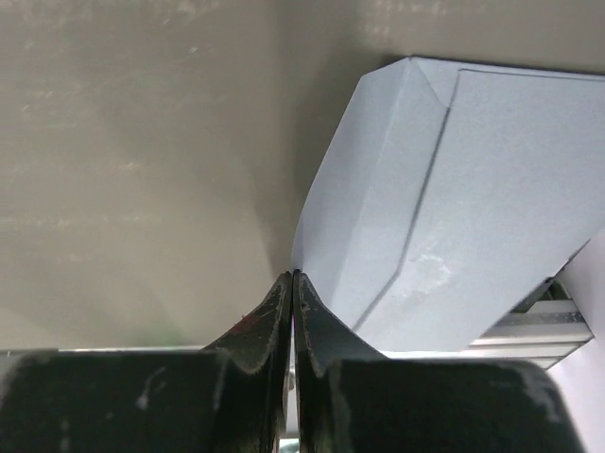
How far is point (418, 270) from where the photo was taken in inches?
7.64

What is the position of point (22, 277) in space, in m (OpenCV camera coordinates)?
(-0.152, 0.026, 0.198)

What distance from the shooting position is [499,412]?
0.03 meters

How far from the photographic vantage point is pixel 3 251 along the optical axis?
0.588 ft

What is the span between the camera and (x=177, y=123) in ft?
0.40

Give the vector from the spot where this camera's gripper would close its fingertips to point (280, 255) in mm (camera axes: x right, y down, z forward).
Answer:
(-7, -7, 36)

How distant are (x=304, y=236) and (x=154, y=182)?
68mm

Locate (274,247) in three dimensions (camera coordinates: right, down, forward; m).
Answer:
(-0.013, 0.009, 0.179)

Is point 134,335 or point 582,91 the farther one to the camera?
point 134,335

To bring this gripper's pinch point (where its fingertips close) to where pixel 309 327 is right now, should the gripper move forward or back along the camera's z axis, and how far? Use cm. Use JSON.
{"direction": "back", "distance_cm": 6.0}

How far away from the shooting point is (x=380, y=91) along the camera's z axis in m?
0.11

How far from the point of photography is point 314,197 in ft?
0.50

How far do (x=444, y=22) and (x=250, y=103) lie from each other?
0.198 feet

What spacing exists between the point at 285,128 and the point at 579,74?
0.302ft

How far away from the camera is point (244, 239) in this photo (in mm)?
174

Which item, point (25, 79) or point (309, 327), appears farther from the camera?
point (25, 79)

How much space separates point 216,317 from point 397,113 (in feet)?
0.57

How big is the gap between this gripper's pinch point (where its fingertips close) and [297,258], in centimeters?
3.4

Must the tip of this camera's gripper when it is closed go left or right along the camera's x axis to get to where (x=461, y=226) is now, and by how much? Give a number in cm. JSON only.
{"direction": "right", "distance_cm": 7.6}

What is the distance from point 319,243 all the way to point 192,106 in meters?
0.09

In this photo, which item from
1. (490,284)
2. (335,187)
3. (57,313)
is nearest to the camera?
(335,187)

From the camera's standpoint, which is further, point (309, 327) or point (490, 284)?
point (490, 284)

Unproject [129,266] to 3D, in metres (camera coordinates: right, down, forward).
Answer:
(-0.089, 0.019, 0.191)

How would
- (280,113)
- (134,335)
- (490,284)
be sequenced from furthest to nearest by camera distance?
(134,335), (490,284), (280,113)

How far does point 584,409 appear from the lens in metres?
0.27

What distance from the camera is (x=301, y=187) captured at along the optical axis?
0.15 m

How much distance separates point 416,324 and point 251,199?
0.501 ft
